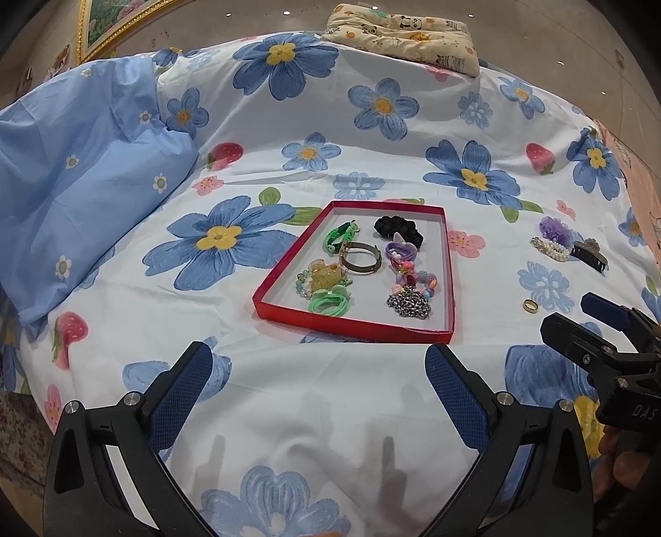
Q1. Can you tell me which is farther away, the shallow red tray @ (x=355, y=324) or the black scrunchie @ (x=400, y=227)?
A1. black scrunchie

Q2. How far away from the viewer does the floral bedsheet @ (x=331, y=413) sit? Answer in millimeters.
A2. 155

Q3. The spot at pixel (x=235, y=422) or the spot at pixel (x=434, y=264): which one is farther away from the camera?
A3. spot at pixel (x=434, y=264)

Q4. So how far away from us is the spot at pixel (x=425, y=463) in this picture? Answer in millimeters.
A4. 123

Q5. Depth to the spot at pixel (x=269, y=115), please. Answer in millimeters.
A5. 565

